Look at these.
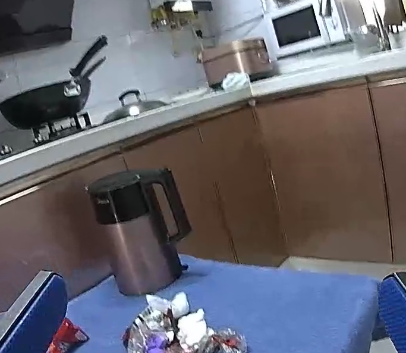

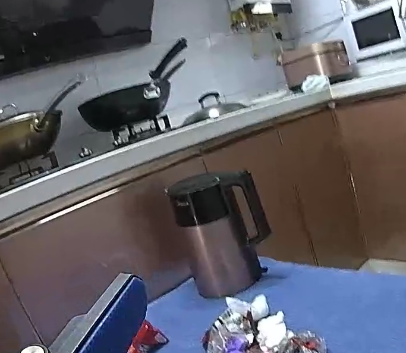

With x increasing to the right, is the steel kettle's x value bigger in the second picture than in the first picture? yes
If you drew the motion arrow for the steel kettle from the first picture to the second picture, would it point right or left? right
